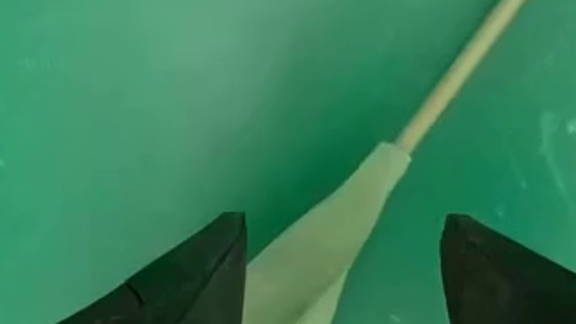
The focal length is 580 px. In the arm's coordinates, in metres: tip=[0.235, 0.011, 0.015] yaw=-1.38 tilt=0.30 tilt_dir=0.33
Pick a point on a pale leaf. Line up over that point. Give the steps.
Pale leaf: at (326, 257)
Where the gripper would land: (344, 218)
Offset right in the image ≈ -0.004 m
Offset up in the image ≈ -0.008 m
Image right, in the arm's axes = (cos(yaw), sin(yaw)) = (cos(-1.38), sin(-1.38)) = (0.190, -0.982)
Image up, in the arm's axes = (-sin(yaw), cos(yaw)) = (0.982, 0.190)
Move = offset right × image right + offset up × image up = -0.004 × (0.190, -0.982) + (-0.008) × (0.982, 0.190) = (-0.009, 0.002) m
Target = tip + move = (0.235, 0.011) + (-0.009, 0.002) = (0.226, 0.013) m
Distance to move = √((-0.009)² + 0.002²) = 0.009 m
Already lined up (within 0.02 m)? 0.009 < 0.02, so yes
